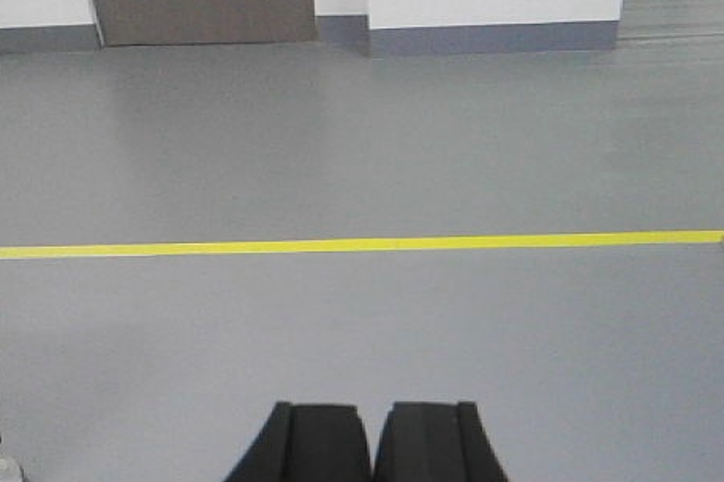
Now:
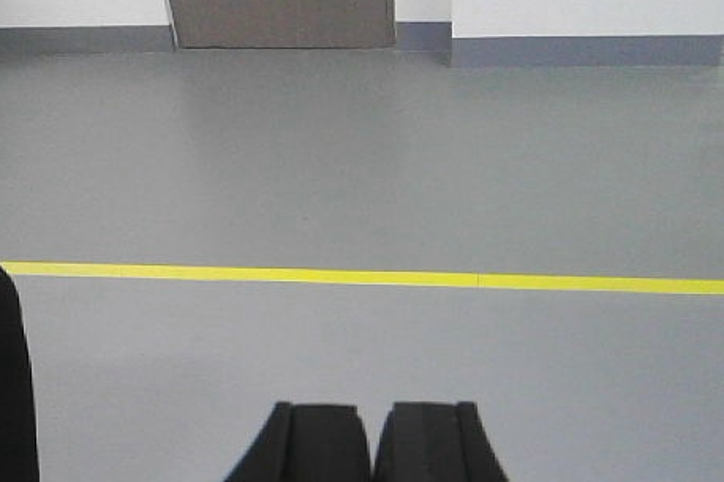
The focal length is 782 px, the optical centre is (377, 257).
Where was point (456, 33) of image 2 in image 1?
[373, 26]
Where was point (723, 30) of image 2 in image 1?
[617, 16]
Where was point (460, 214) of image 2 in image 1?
[380, 187]
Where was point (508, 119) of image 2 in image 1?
[424, 102]
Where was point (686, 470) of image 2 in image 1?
[577, 387]
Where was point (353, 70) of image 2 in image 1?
[277, 62]
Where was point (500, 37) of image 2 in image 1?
[414, 27]
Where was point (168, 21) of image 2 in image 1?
[92, 21]
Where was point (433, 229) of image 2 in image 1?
[356, 202]
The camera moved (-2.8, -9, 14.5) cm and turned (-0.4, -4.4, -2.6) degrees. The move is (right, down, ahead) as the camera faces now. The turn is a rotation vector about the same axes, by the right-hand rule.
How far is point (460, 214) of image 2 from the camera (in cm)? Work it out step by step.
Same point in image 1: (380, 187)
Lens distortion: small
Corrected for the turn = (380, 187) rotated by (0.4, 4.4, 2.6) degrees = (444, 183)
Parallax in y = 183 - 214 = -31 px
Pixels from centre = 183 - 257 = -74 px
Depth = (focal length × move down - pixels from centre × move ahead) / parallax = (782 × (-9) - (-74) × 14.5) / (-31) = (-7038 - (-1073)) / (-31) = -5965 / (-31) = 192.4 cm
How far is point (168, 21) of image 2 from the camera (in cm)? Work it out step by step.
Same point in image 1: (92, 21)
Lens distortion: small
Corrected for the turn = (92, 21) rotated by (0.4, 4.4, 2.6) degrees = (169, 10)
Parallax in y = 10 - 21 = -11 px
Pixels from centre = 10 - 257 = -247 px
Depth = (focal length × move down - pixels from centre × move ahead) / parallax = (782 × (-9) - (-247) × 14.5) / (-11) = (-7038 - (-3581.5)) / (-11) = -3456.5 / (-11) = 314.2 cm
